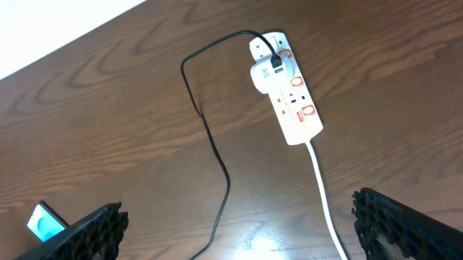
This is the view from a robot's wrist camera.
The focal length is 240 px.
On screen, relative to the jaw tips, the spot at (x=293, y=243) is lower.
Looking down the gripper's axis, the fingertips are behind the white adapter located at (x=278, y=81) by 0.306 m.
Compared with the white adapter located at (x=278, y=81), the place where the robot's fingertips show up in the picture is lower.
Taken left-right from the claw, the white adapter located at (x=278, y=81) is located 0.078 m to the right.
